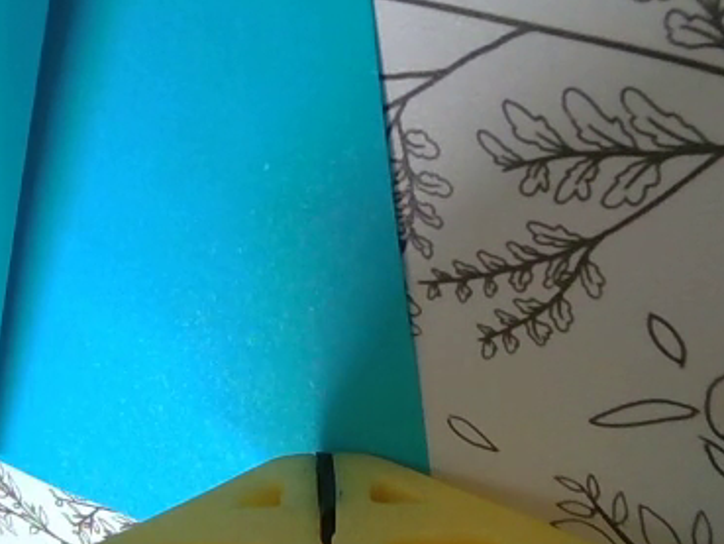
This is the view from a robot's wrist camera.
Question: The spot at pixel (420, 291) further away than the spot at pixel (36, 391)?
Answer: no

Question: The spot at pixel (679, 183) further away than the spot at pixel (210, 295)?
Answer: no

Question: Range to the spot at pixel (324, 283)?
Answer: approx. 8.2 centimetres

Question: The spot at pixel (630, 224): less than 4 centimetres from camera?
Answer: no

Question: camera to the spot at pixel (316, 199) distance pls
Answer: approx. 7.7 centimetres

